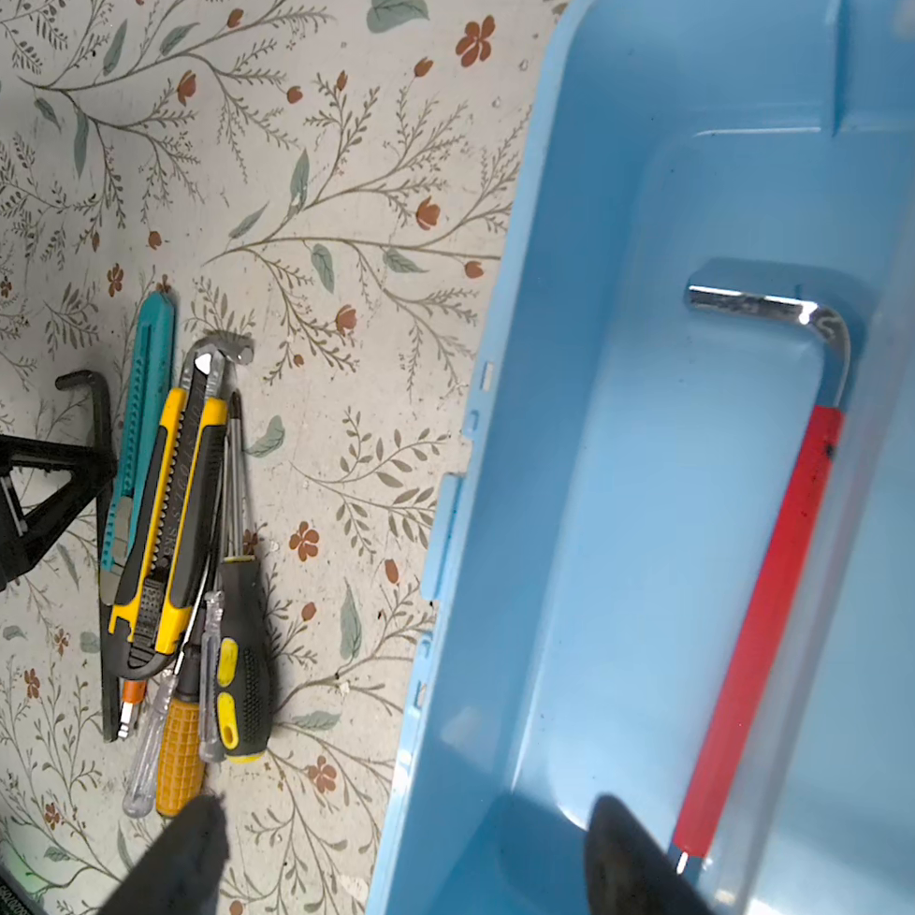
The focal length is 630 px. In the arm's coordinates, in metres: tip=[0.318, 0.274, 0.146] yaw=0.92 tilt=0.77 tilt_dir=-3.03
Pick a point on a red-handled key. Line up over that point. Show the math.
Red-handled key: at (762, 626)
Where the gripper would land: (622, 662)
Error right in the picture ≈ 0.041 m
Error up in the picture ≈ 0.015 m
Picture right, in the arm's axes = (cos(yaw), sin(yaw)) = (cos(0.92), sin(0.92)) = (0.606, 0.796)
Picture up, in the arm's axes = (-sin(yaw), cos(yaw)) = (-0.796, 0.606)
Move = error right · picture right + error up · picture up = 0.041 · (0.606, 0.796) + 0.015 · (-0.796, 0.606) = (0.013, 0.042) m
New position = tip + move = (0.318, 0.274) + (0.013, 0.042) = (0.331, 0.316) m
Distance to move = √(0.013² + 0.042²) = 0.044 m
Already lined up (within 0.02 m)? 0.044 ≥ 0.02, so no
